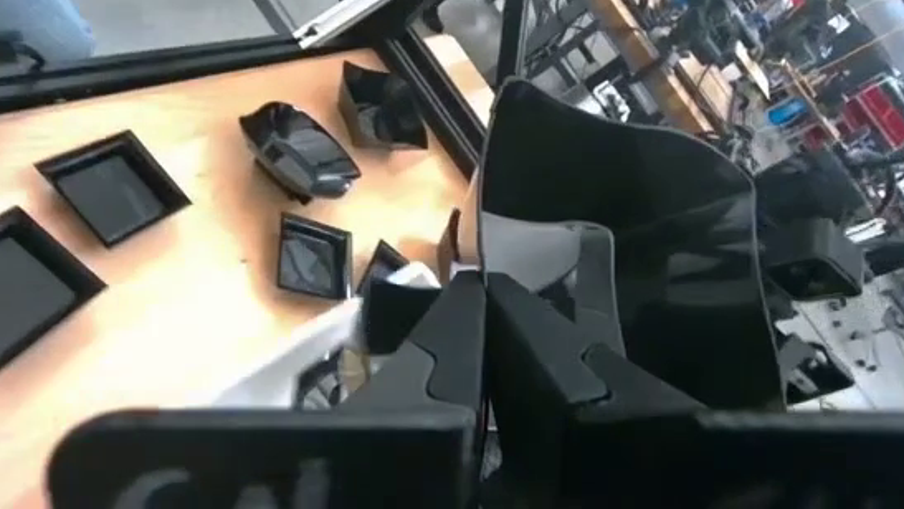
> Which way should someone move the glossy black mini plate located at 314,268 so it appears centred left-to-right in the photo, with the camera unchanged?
right
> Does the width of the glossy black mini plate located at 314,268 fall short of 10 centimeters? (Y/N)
Y
